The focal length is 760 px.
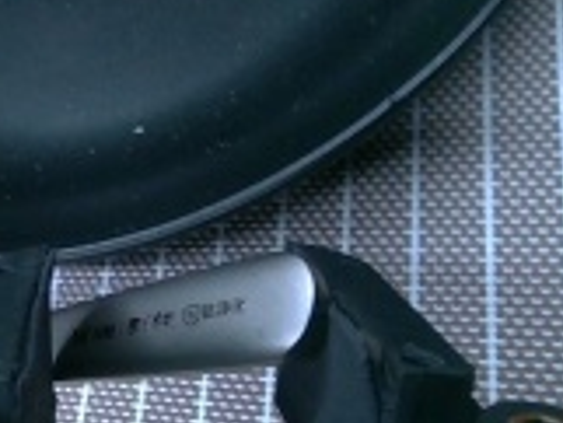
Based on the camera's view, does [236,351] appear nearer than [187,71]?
Yes

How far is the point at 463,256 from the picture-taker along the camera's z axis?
5.88 inches

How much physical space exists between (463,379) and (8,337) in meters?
0.04

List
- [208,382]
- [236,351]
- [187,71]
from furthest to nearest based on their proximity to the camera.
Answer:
[187,71]
[208,382]
[236,351]

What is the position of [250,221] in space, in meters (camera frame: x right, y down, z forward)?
(-0.007, 0.002, 0.161)

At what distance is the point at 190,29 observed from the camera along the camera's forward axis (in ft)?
0.57

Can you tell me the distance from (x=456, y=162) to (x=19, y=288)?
0.10m

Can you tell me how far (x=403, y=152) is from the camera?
16.0cm

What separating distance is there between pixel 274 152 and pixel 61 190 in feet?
0.16

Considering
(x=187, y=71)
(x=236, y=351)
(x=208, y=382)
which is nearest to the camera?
(x=236, y=351)

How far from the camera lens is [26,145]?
0.564 feet

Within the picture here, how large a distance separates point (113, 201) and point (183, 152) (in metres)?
0.02

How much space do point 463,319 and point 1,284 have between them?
87 millimetres

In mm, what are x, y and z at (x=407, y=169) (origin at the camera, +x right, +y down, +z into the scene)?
(23, -8, 159)

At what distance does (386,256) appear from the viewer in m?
0.15

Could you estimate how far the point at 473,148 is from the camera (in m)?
0.16

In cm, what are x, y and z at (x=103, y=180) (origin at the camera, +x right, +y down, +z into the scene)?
(-3.8, -0.7, 15.9)

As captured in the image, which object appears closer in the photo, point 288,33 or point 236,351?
point 236,351

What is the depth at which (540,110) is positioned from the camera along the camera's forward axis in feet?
0.52

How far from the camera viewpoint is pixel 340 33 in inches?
6.34

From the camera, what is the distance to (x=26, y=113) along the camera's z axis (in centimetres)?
17.6

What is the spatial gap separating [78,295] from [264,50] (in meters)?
0.07
